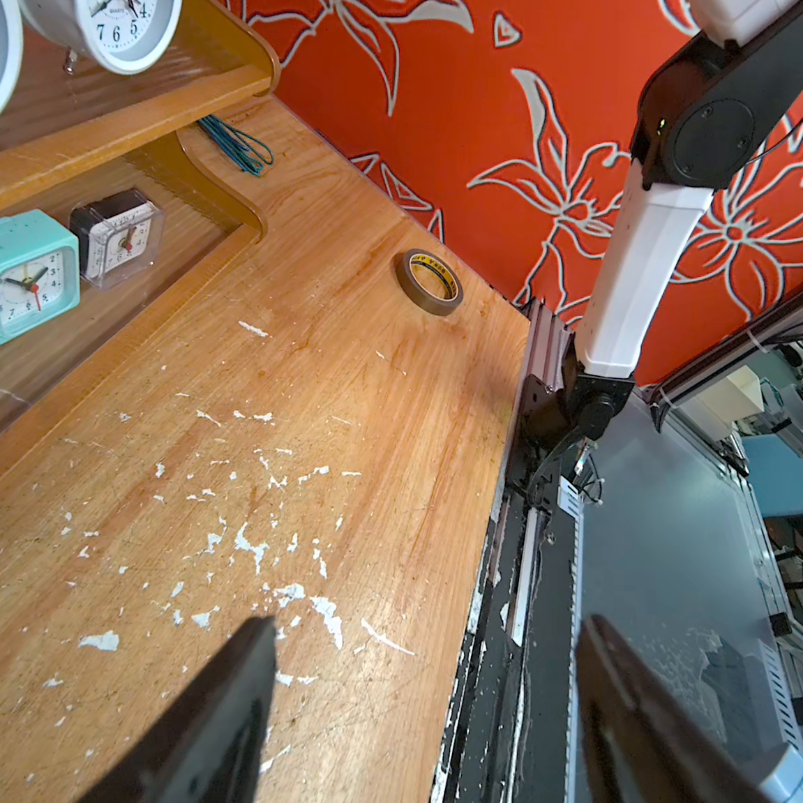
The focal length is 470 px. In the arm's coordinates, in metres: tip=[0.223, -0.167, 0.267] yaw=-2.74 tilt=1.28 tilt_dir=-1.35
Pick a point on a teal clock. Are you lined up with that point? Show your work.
Teal clock: at (10, 260)
Where the gripper would land if it went straight down: (167, 767)
Gap right in the picture ≈ -0.173 m
Gap up in the picture ≈ 0.199 m
Picture right, in the arm's axes = (cos(yaw), sin(yaw)) = (cos(-2.74), sin(-2.74)) = (-0.920, -0.391)
Picture up, in the arm's axes = (-sin(yaw), cos(yaw)) = (0.391, -0.920)
Move = gap right × picture right + gap up × picture up = -0.173 × (-0.920, -0.391) + 0.199 × (0.391, -0.920) = (0.237, -0.115) m
New position = tip + move = (0.223, -0.167) + (0.237, -0.115) = (0.460, -0.282) m
Distance to move = √(0.237² + (-0.115)²) = 0.263 m
Lined up (within 0.02 m)? 0.263 ≥ 0.02, so no
